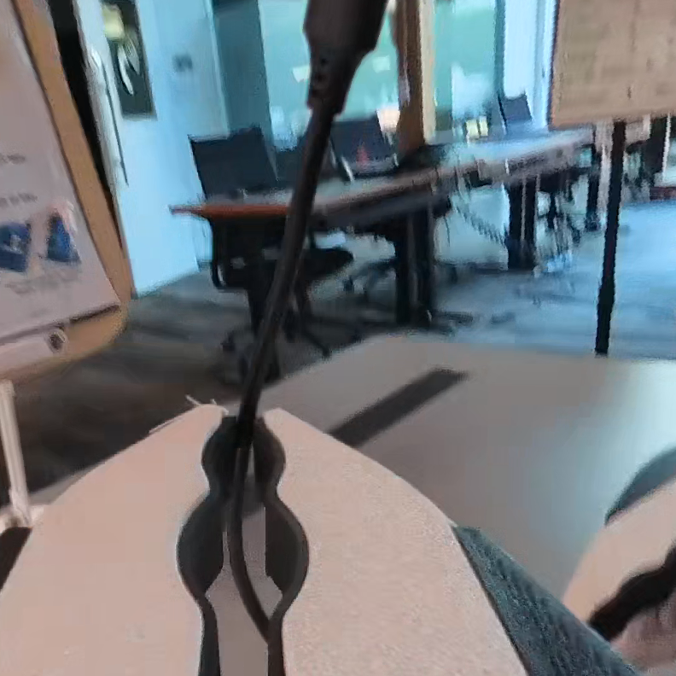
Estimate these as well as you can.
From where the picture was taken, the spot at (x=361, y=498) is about 10 cm away.
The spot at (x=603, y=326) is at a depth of 164 cm.
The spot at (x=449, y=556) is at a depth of 9 cm.
